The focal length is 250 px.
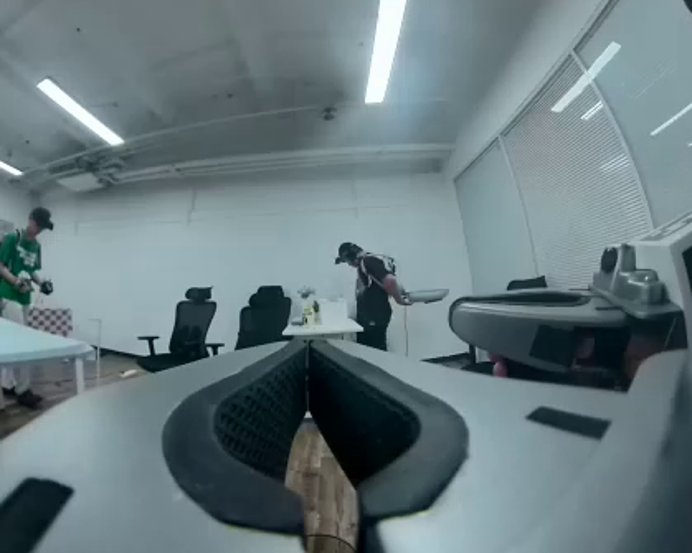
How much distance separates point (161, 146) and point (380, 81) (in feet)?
11.724

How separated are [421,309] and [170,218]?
3769 millimetres

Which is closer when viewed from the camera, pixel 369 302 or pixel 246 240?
pixel 369 302

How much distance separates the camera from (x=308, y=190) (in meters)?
3.237

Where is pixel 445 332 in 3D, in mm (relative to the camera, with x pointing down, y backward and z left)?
(730, -3176, -1246)

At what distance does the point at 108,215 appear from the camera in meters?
2.998

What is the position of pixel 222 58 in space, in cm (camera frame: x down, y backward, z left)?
(-247.0, -191.3, 137.7)

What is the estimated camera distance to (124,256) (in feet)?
9.834

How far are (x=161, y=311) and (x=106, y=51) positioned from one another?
11.386 feet

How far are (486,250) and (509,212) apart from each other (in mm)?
613

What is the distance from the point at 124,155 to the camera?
2687 millimetres

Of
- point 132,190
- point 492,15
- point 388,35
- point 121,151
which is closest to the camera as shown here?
point 388,35

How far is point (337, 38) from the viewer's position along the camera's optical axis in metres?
1.941

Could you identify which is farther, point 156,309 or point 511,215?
point 156,309

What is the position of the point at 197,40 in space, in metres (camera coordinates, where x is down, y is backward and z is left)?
(-2.478, -1.579, 1.541)

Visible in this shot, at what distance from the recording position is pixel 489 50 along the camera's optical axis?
1765 mm

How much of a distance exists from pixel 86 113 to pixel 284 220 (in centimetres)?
270.1

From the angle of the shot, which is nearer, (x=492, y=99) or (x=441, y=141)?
(x=492, y=99)

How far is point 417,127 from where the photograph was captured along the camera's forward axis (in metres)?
3.188

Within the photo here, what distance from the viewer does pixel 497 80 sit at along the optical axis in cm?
183.0

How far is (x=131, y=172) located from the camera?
2560 millimetres

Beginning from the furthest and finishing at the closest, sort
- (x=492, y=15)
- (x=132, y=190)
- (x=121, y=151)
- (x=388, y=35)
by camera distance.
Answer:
(x=132, y=190)
(x=121, y=151)
(x=492, y=15)
(x=388, y=35)

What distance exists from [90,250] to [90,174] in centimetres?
136.0
